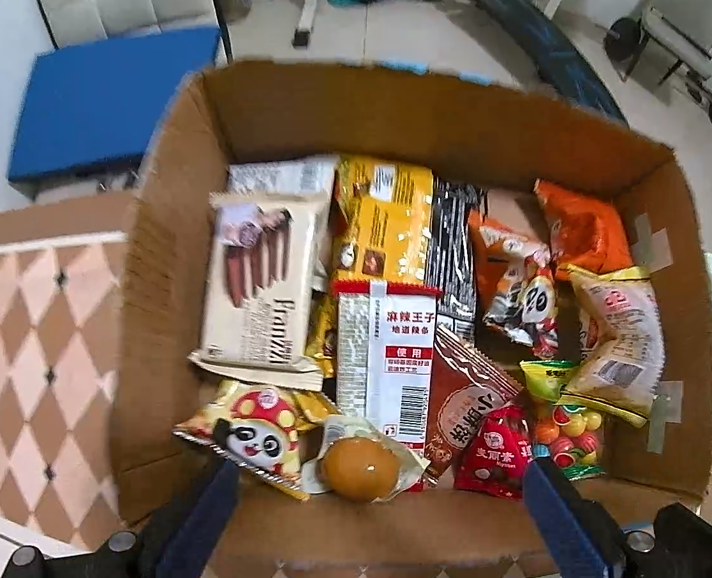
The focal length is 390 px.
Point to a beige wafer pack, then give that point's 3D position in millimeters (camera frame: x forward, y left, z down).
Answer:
(261,287), at (221, 54, -2)

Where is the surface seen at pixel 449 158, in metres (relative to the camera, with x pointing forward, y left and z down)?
(0.276, -0.068, -0.099)

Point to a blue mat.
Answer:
(115, 102)

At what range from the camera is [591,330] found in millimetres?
236

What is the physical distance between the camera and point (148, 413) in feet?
0.56

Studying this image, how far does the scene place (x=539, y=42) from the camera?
3.819ft

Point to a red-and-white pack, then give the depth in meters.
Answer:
(386, 357), 0.225 meters

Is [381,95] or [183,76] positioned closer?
[381,95]

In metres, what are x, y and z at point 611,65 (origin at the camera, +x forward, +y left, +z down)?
(1.471, -1.271, -1.233)

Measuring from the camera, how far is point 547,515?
0.08m

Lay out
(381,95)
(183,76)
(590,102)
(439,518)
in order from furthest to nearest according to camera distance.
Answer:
1. (590,102)
2. (183,76)
3. (381,95)
4. (439,518)

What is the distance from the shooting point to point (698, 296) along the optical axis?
0.19 meters

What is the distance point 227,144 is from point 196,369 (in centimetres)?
16.1

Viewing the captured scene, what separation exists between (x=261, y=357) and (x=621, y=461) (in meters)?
0.28

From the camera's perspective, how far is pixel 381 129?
0.830 feet

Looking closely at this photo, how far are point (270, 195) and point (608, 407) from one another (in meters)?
0.26

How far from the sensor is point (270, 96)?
22.4cm

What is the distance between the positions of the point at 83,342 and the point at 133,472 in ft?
0.56

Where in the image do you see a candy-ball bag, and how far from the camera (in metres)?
(568, 434), 0.224 metres

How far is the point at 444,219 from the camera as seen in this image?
260mm

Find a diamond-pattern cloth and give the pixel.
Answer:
[25, 351]

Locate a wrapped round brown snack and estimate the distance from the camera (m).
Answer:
(360, 469), 0.203 m

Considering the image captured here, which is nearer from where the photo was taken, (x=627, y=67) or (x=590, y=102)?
(x=590, y=102)
